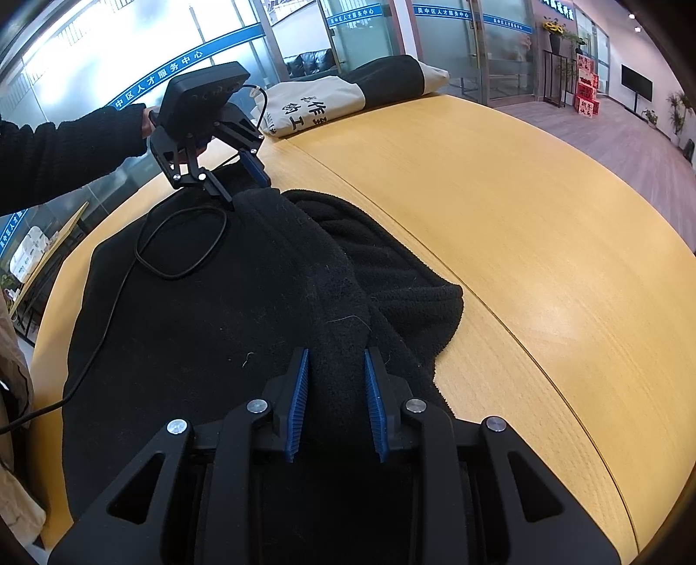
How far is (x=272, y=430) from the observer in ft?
0.23

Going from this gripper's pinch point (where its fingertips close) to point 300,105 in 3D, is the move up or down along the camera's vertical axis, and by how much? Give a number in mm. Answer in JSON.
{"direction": "up", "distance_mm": 387}

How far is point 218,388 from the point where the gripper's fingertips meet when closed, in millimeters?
84

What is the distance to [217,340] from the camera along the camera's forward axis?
16.8 centimetres

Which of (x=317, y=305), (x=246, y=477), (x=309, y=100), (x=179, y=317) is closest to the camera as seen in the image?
(x=246, y=477)

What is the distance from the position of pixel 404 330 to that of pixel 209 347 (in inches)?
5.11

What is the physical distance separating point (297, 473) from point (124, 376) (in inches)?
6.66

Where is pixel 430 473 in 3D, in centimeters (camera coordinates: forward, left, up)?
(4.8, -2.1, -4.3)

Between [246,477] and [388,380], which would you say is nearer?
[246,477]

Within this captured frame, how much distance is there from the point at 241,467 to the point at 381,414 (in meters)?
0.04

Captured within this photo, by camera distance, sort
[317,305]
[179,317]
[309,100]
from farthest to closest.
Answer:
1. [309,100]
2. [179,317]
3. [317,305]

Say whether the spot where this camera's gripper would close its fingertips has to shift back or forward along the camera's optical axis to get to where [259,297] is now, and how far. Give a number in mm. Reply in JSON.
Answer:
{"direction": "forward", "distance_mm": 46}

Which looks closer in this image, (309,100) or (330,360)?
(330,360)

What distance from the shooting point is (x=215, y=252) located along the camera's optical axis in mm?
221

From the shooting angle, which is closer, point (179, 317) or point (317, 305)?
point (317, 305)

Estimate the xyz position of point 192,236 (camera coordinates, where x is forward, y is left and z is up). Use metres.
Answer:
(0.244, 0.151, 0.051)

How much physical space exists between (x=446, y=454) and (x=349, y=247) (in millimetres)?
160

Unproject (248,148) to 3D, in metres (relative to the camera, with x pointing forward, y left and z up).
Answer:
(0.274, 0.108, 0.162)

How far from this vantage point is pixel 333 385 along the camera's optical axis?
10.7 centimetres

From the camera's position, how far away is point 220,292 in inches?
7.58

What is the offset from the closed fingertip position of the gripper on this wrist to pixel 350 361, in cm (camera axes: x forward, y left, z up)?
(-1.6, -0.3, 0.4)

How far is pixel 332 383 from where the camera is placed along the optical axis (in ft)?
0.35

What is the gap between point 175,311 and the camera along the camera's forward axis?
0.19 metres

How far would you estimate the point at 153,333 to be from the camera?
182mm

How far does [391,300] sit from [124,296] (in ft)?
0.85

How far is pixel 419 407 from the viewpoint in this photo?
7.4 centimetres

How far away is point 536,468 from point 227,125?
36.0 cm
